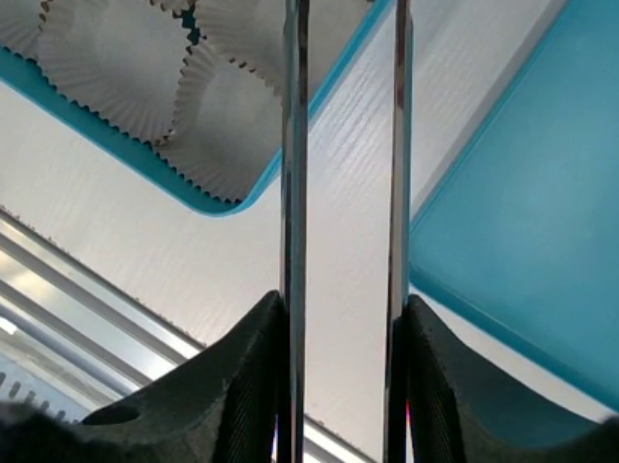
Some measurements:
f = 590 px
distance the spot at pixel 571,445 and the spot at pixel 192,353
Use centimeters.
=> Looks like 33.7cm.
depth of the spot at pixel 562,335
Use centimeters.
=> The camera is 30.2cm from the spot at pixel 562,335.
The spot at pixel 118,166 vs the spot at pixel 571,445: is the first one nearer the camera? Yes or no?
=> no
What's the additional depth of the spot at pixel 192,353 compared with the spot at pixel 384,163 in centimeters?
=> Roughly 6.9cm.
